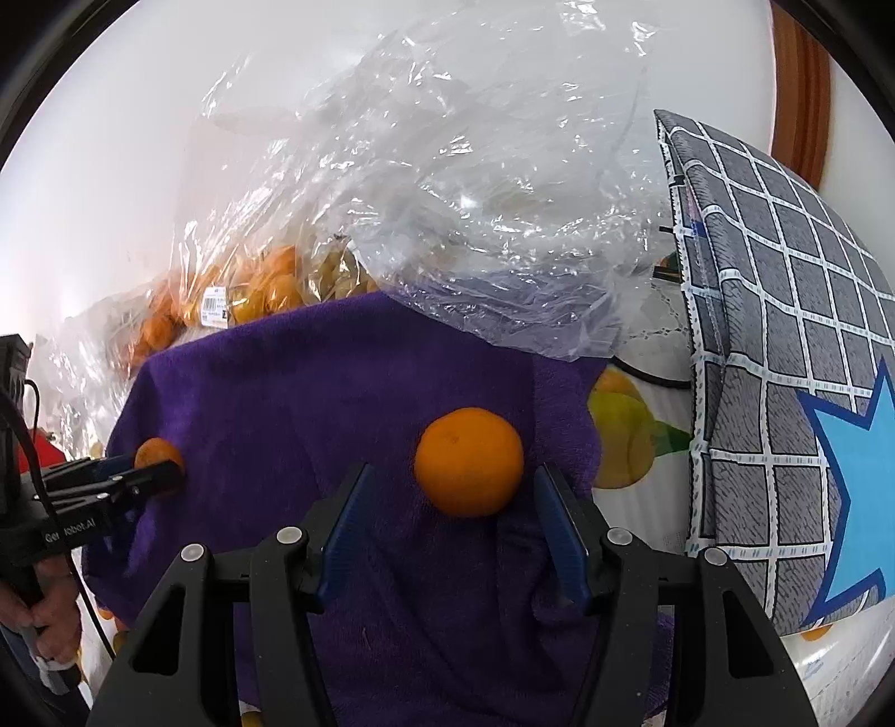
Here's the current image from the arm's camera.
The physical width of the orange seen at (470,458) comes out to 41 mm.
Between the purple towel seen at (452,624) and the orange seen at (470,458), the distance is 68 mm.
